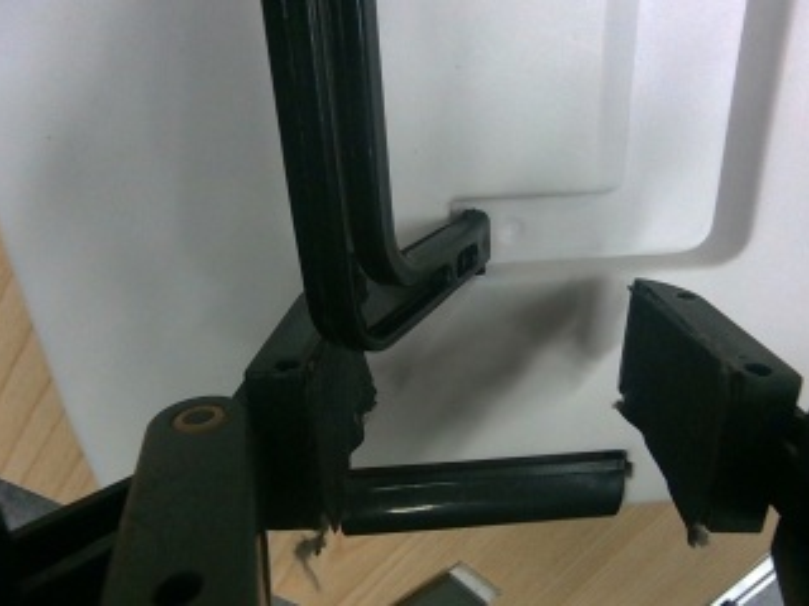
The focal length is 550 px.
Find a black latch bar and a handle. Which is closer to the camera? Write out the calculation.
Black latch bar: at (479, 493), depth ≈ 13.1 cm
Handle: at (332, 162), depth ≈ 5.4 cm
Depths: 5.4 < 13.1
Answer: handle
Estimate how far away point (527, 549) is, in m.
0.171
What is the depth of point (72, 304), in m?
0.110
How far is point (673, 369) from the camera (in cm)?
8.3
